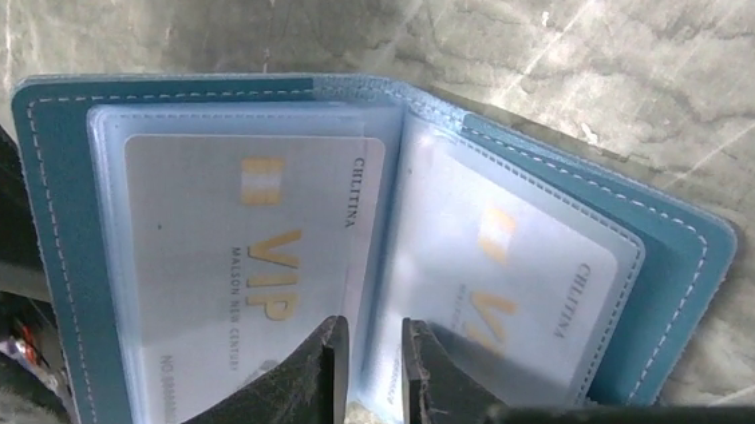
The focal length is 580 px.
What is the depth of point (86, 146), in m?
0.111
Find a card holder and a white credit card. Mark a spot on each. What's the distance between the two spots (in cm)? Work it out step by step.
Card holder: at (640, 234), depth ≈ 10.8 cm
White credit card: at (255, 207), depth ≈ 12.7 cm
Difference across the image ≈ 7.7 cm
Depth difference = 12.7 - 10.8 = 1.9 cm
Straight-line distance = sqrt(difference across the image^2 + depth difference^2) = sqrt(7.7^2 + 1.9^2) = 7.9 cm
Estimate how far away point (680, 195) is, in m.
0.105
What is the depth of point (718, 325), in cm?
10.9
